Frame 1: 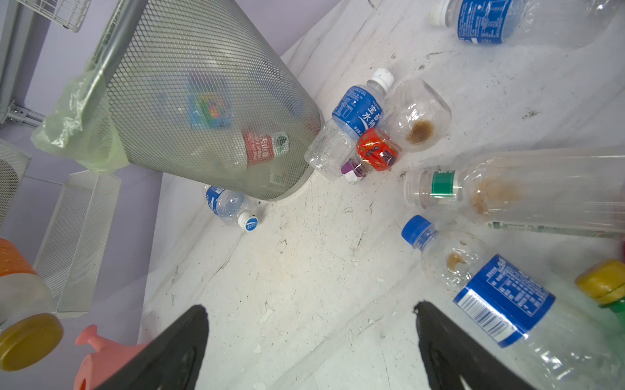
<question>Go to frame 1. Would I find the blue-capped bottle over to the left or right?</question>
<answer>right</answer>
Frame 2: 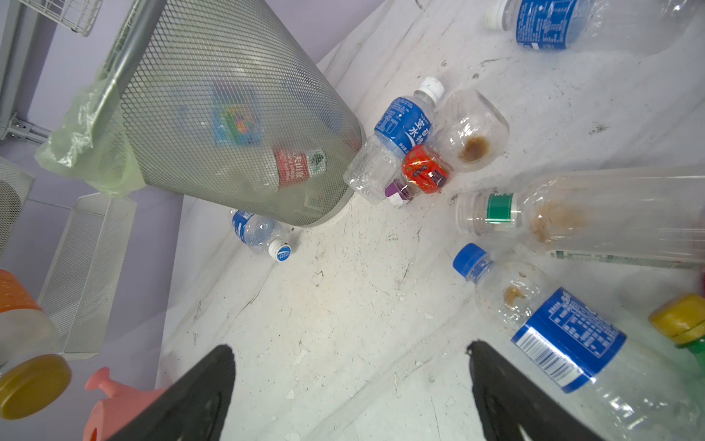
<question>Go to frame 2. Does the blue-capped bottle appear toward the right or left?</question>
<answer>right</answer>
